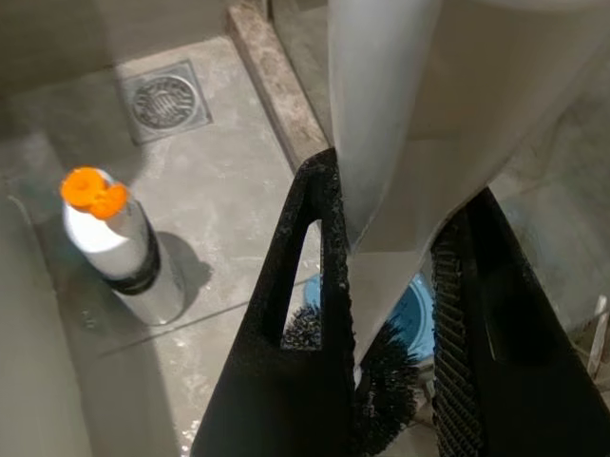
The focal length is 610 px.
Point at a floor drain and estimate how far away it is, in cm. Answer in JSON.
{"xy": [161, 93], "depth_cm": 79.2}
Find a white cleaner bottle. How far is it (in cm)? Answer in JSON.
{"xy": [110, 233], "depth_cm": 46.4}
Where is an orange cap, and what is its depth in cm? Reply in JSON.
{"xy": [98, 198], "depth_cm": 44.0}
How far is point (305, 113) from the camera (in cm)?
73.5
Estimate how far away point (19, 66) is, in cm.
73.7
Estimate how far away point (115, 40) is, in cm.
76.5
